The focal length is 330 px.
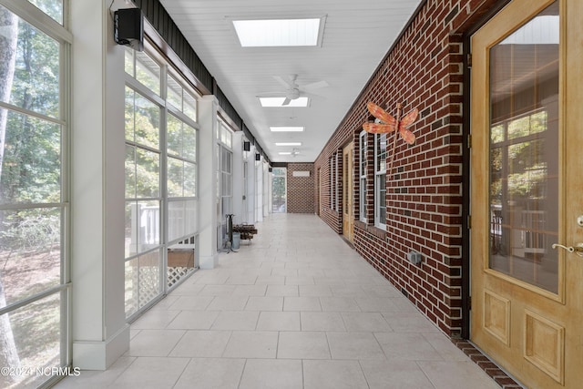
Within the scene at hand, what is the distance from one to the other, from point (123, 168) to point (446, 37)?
8.48 feet

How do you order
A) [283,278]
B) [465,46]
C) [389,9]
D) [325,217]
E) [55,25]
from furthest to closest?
[325,217]
[283,278]
[389,9]
[465,46]
[55,25]

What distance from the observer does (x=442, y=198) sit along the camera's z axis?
2621 mm

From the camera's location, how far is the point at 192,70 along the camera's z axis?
3.94m

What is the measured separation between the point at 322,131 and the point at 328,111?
2.20 metres

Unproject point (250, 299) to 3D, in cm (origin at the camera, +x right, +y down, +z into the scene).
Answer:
(-43, 108, 345)

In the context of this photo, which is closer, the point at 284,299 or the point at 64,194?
the point at 64,194

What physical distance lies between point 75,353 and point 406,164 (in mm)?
3205

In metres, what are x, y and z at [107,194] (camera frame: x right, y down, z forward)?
(-1.17, 0.00, 2.12)

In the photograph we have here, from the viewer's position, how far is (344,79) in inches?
195

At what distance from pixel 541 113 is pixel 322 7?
205 cm

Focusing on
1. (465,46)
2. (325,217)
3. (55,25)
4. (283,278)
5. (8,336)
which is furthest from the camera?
(325,217)

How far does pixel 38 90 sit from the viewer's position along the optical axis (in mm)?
1830

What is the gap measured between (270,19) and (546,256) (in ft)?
9.66

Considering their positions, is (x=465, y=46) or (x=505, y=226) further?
(x=465, y=46)

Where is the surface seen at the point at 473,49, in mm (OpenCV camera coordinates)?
(1312, -1045, 2410)

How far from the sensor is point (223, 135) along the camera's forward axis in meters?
6.80

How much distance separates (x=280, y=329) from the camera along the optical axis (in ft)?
8.83

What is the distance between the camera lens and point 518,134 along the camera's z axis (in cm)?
196

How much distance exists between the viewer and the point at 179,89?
13.4 feet

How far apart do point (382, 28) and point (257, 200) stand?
9.05 m

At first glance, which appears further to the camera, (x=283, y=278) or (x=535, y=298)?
(x=283, y=278)

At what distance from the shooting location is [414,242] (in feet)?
10.6
